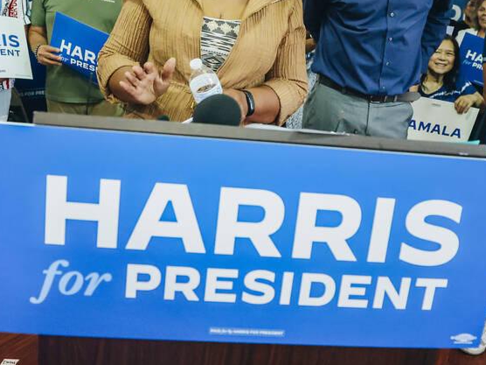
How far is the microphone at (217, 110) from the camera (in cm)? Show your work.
Edge pixels: (193, 111), (242, 115)
Real span across the line of sight ≈ 8.1 cm
Apparent span = √((242 - 193)² + (115 - 111)²) = 49 px
Focal length ≈ 500 px
Distance from the camera = focal length · real span / apparent span = 500 · 8.1 / 49 = 82.7 cm
